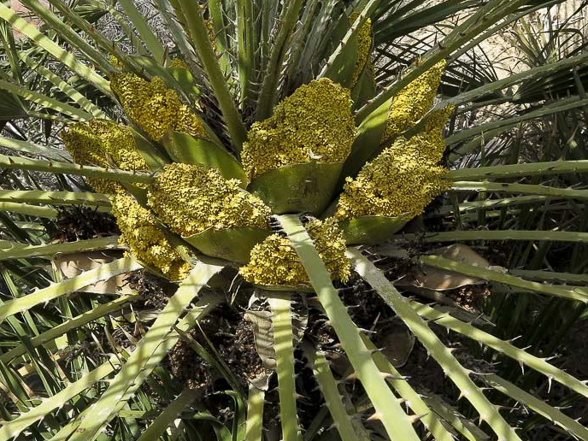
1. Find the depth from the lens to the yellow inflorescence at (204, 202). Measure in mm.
Approximately 847 mm
